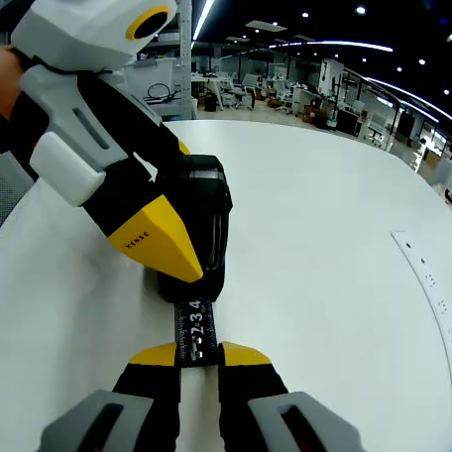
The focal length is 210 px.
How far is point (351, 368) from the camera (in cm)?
10.6
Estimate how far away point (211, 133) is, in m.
0.402
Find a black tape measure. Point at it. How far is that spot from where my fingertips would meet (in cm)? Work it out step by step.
Where the fingertips would meet: at (209, 340), depth ≈ 12.5 cm
Black tape measure: at (195, 337), depth ≈ 11.4 cm
Ahead = object depth - fingertip depth = 11.4 - 12.5 = -1.1 cm
Right of the fingertips ≈ -0.9 cm
Down from the fingertips ≈ -0.8 cm
Distance = sqrt(ahead^2 + right^2 + down^2) = sqrt((-1.1)^2 + (-0.9)^2 + (-0.8)^2) = 1.6 cm
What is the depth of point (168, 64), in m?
0.792
